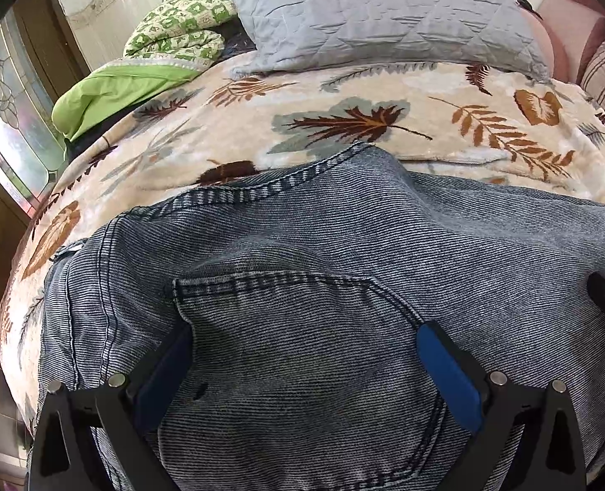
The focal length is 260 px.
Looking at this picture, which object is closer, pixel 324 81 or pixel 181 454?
pixel 181 454

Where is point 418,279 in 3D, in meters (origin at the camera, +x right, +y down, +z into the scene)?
(0.051, 0.015, 0.105)

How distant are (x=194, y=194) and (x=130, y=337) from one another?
0.259 ft

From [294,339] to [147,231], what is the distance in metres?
0.088

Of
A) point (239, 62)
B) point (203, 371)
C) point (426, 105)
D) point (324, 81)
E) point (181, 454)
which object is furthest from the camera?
point (239, 62)

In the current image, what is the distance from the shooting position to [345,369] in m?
0.093

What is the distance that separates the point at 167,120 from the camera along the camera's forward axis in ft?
1.156

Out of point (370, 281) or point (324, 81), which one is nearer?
point (370, 281)

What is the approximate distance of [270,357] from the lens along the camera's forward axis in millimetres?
96

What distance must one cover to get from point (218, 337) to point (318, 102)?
27.4 cm

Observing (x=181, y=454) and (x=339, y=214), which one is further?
(x=339, y=214)

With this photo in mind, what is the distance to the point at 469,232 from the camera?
0.359ft

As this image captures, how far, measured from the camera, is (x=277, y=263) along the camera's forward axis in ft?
0.375

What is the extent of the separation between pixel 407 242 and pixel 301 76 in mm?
359

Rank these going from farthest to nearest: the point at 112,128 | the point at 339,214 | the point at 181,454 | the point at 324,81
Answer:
the point at 112,128 > the point at 324,81 > the point at 339,214 > the point at 181,454

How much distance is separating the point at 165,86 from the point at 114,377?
0.549 metres

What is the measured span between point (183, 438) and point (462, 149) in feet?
0.874

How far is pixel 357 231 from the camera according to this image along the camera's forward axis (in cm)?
12.3

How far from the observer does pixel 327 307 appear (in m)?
0.105

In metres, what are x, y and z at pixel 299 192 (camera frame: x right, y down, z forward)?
(-0.002, -0.030, 0.145)

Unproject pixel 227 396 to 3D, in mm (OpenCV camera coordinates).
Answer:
(-30, 60, 87)

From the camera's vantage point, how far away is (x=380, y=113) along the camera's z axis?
0.234 m

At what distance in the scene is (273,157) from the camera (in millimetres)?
199
